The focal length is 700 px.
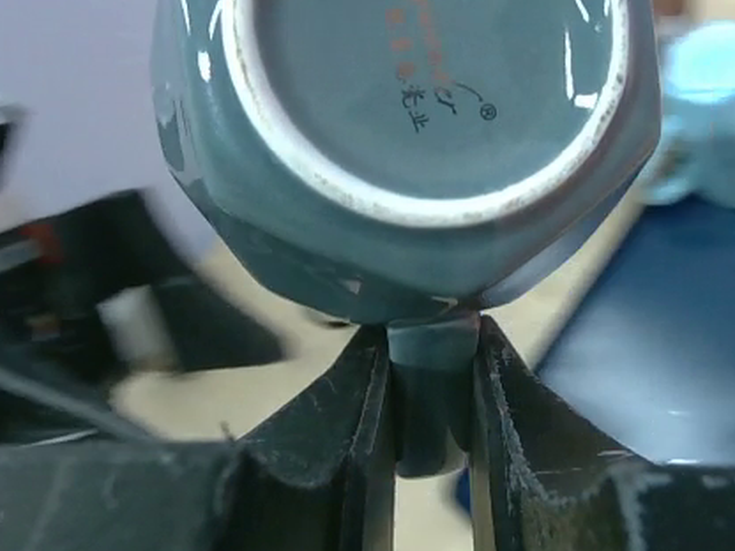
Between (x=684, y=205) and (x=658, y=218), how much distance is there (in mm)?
20

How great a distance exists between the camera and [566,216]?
0.277 ft

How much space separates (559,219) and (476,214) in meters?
0.01

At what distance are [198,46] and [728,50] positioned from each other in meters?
0.39

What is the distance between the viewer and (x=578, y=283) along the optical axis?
19.53 inches

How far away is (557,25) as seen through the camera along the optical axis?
0.262ft

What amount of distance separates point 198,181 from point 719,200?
1.464ft

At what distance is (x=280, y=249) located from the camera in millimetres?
89

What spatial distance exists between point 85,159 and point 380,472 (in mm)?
686

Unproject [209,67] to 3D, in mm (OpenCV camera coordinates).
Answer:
(-17, -23, 78)

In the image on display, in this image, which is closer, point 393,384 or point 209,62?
point 209,62

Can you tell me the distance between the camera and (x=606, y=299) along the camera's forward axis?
0.48 meters

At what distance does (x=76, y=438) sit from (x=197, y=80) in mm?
239

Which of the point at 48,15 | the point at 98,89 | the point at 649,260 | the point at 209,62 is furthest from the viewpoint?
the point at 98,89

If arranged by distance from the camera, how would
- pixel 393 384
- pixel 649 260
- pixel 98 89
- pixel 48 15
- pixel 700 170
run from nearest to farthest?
pixel 393 384
pixel 700 170
pixel 649 260
pixel 48 15
pixel 98 89

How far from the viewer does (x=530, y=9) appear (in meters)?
0.08

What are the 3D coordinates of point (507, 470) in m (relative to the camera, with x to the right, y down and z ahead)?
(0.014, 0.019, 0.067)

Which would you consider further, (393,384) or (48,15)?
(48,15)

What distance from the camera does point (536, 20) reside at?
0.262 ft

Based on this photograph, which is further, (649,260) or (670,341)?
(649,260)

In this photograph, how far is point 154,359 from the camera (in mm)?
380

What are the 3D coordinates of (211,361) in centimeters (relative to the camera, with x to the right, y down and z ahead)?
(-8.1, 4.5, 37.7)

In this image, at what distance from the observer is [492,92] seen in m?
0.08
